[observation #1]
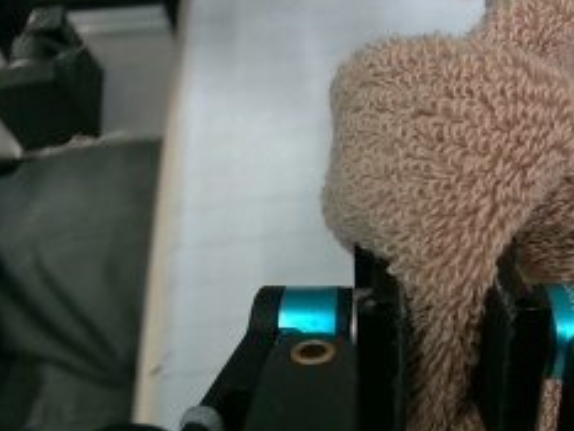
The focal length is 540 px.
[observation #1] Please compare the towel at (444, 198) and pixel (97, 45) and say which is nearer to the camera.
The towel at (444, 198) is nearer the lens.

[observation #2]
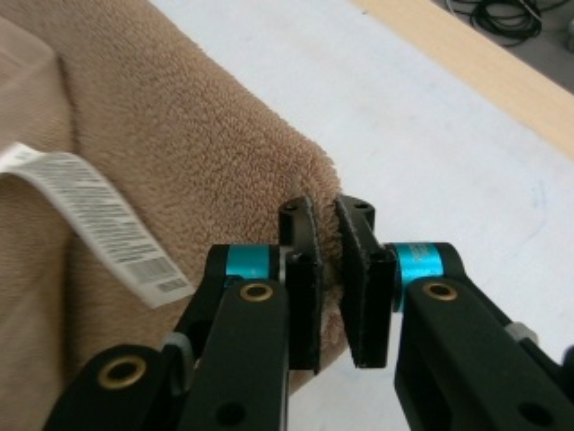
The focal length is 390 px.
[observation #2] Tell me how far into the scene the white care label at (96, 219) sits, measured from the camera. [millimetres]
Somewhere near 151 millimetres.

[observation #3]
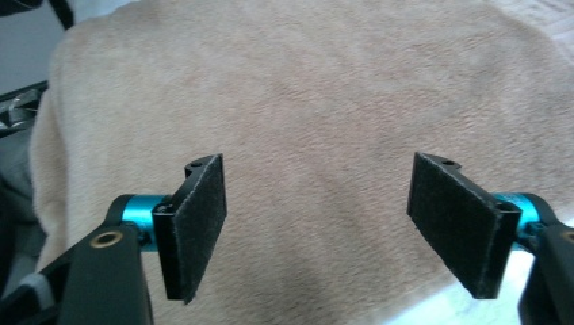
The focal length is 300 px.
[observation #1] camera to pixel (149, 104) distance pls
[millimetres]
That's 1252 millimetres.

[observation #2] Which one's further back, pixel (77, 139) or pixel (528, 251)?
Pixel (528, 251) is deeper.

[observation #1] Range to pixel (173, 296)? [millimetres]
It's roughly 232 millimetres from the lens.

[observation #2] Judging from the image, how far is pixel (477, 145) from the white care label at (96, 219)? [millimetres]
The distance is about 227 millimetres.

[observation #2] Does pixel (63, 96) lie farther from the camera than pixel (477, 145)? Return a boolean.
False

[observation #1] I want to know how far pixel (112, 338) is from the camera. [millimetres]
Close to 336 millimetres.

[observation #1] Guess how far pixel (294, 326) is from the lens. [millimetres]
Somewhere near 86 millimetres.

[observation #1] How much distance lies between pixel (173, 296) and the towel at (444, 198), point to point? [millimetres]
They're about 168 millimetres apart.

